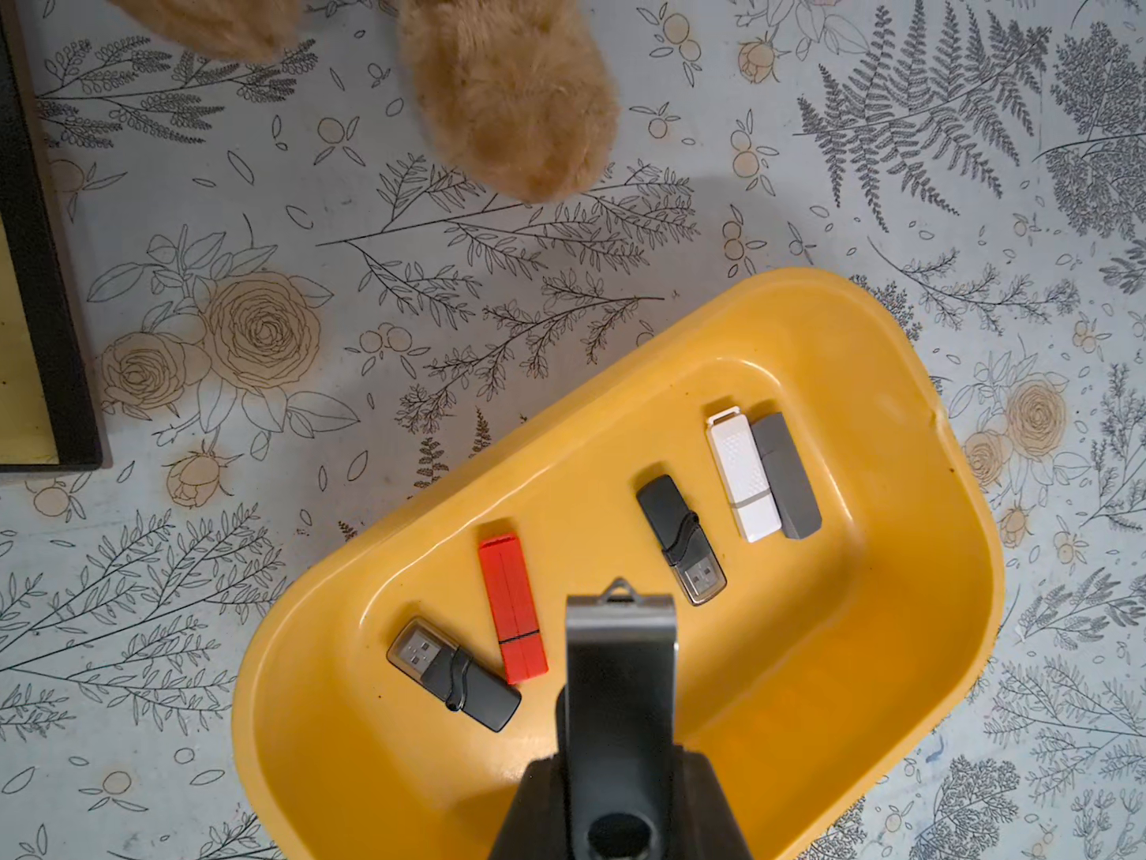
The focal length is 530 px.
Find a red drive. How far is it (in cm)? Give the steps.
Pixel: (502, 561)
Opposite edges: (496, 537), (528, 678)
Span in pixels = sqrt((528 - 496)**2 + (678 - 537)**2) = 145 px
True span ~ 5.5 cm
Depth = focal length * true span / span in pixels = 530 * 5.5 / 145 = 20.1 cm
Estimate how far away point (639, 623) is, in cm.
7.7
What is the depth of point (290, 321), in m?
0.20
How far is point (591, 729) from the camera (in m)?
0.08
